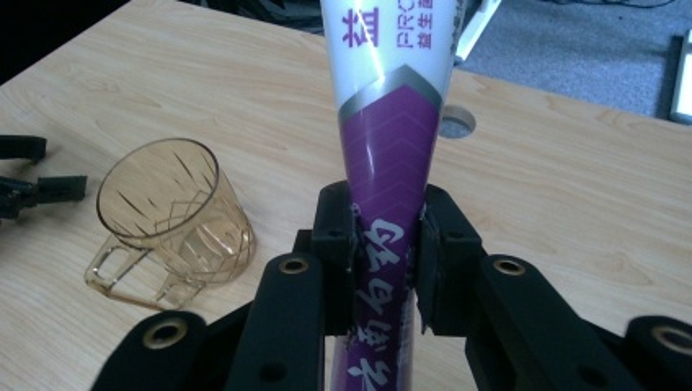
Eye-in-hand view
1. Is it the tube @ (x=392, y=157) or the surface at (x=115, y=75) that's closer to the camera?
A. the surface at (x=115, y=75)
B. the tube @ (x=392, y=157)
B.
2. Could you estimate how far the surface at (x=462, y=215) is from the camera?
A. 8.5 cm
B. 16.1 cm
A.
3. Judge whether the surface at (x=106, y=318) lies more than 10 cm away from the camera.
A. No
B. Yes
B.
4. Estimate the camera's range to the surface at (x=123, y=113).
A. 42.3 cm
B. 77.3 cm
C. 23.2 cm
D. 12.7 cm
A.
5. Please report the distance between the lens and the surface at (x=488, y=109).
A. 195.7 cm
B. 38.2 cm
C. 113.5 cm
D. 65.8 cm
B.
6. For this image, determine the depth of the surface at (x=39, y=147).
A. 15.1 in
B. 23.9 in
A.
